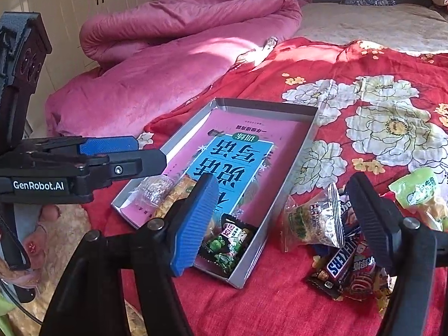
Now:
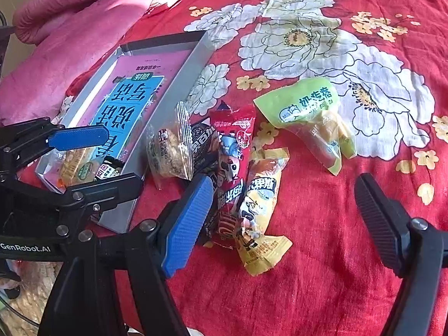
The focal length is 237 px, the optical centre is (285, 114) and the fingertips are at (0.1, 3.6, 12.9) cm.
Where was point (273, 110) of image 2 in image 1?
[402, 195]
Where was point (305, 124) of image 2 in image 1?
[421, 206]
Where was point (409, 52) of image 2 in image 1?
out of view
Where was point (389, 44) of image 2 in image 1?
out of view
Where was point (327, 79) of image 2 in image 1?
[430, 169]
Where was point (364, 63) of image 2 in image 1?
out of view
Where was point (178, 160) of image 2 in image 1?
[327, 231]
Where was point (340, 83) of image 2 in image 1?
[438, 173]
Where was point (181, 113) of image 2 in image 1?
[333, 192]
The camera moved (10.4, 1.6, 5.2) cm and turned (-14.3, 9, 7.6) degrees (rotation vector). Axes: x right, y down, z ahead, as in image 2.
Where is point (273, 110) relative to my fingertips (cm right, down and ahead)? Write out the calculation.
In image 1: (402, 195)
Lens distortion: too large to triangulate
Depth ~ 19.6 cm
Right of the camera = (x - centre x) * depth / focal length = (273 - 285) * 19.6 / 237 = -1.0 cm
Down from the camera = (y - centre y) * depth / focal length = (110 - 114) * 19.6 / 237 = -0.3 cm
From the fingertips = (right, down, depth) - fingertips = (-1.0, -0.3, 19.6) - (0.1, 3.6, 12.9) = (-1.1, -3.9, 6.7) cm
Is that point where the fingertips would close? no
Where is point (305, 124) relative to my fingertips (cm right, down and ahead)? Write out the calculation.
In image 1: (421, 206)
Lens distortion: too large to triangulate
Depth ~ 19.5 cm
Right of the camera = (x - centre x) * depth / focal length = (305 - 285) * 19.5 / 237 = 1.6 cm
Down from the camera = (y - centre y) * depth / focal length = (124 - 114) * 19.5 / 237 = 0.8 cm
From the fingertips = (right, down, depth) - fingertips = (1.6, 0.8, 19.5) - (0.1, 3.6, 12.9) = (1.5, -2.8, 6.6) cm
Is that point where the fingertips would close? no
